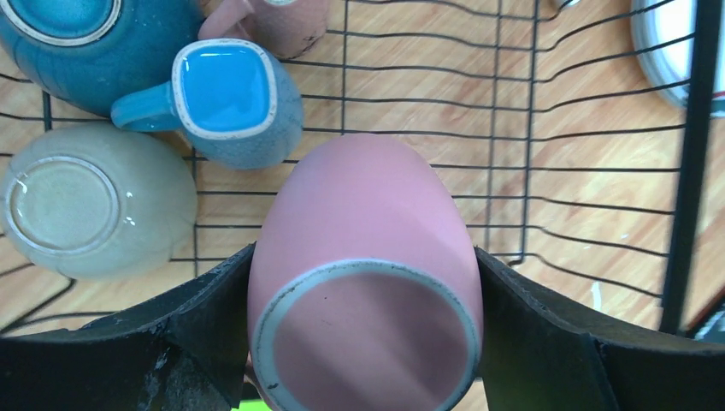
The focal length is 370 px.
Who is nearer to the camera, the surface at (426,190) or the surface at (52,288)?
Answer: The surface at (426,190).
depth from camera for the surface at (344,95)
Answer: Approximately 0.314 metres.
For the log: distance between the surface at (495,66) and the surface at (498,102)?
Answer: Approximately 0.033 metres.
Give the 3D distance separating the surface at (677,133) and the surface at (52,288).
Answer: Approximately 0.608 metres.
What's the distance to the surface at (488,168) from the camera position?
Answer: Approximately 0.352 metres.
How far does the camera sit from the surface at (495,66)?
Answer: Approximately 0.343 metres.
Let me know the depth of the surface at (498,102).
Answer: Approximately 0.348 metres.
